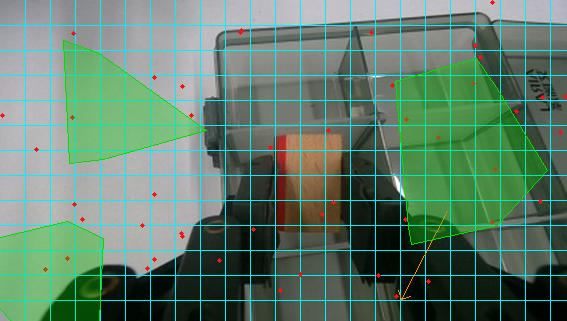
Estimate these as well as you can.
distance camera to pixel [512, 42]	15.8 centimetres.
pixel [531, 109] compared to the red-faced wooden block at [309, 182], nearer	The red-faced wooden block at [309, 182].
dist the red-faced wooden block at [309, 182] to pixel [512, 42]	15.5 centimetres.
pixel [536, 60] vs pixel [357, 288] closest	Pixel [357, 288].
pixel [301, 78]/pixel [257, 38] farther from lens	Pixel [301, 78].
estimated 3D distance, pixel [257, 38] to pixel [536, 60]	15.5 centimetres.
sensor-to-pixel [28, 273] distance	13.5 centimetres.
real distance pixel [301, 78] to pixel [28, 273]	16.6 centimetres.
